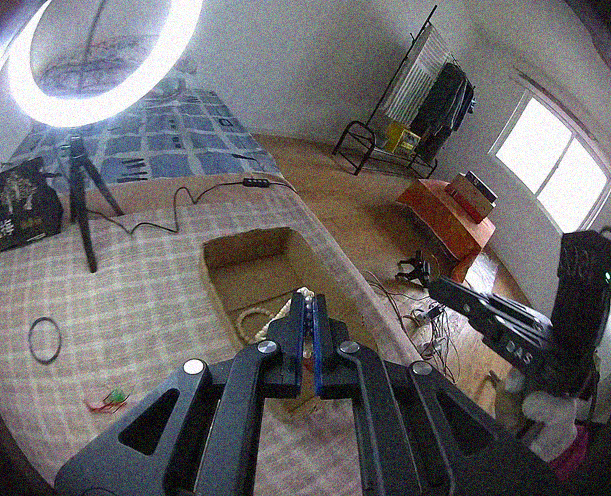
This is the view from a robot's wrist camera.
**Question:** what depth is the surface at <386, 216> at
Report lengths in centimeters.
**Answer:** 150.7 centimetres

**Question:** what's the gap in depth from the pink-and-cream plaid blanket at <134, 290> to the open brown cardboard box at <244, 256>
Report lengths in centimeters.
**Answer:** 11.0 centimetres

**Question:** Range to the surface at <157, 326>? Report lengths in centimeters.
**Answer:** 25.2 centimetres

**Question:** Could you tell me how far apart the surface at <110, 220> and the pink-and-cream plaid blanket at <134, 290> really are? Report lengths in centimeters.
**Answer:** 16.1 centimetres

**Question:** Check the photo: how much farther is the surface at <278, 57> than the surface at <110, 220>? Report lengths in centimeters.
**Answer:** 90.6 centimetres

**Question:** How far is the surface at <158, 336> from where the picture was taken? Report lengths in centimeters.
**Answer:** 24.3 centimetres

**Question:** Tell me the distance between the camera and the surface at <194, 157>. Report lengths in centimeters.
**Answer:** 57.7 centimetres

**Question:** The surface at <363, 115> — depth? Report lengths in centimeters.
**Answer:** 201.6 centimetres

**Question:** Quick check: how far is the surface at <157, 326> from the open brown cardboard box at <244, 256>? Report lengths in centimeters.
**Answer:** 18.1 centimetres

